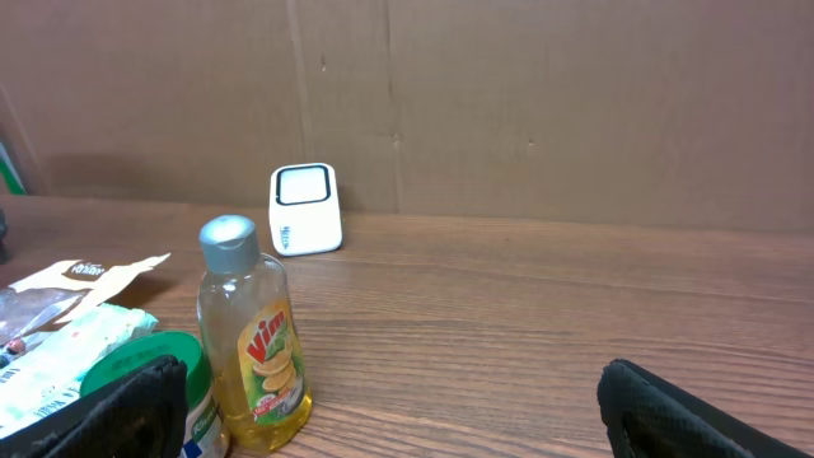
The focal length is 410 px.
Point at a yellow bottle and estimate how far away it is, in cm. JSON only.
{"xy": [249, 339], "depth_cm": 24.8}
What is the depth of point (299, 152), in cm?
65.9
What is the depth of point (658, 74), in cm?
48.7
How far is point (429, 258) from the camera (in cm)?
52.0
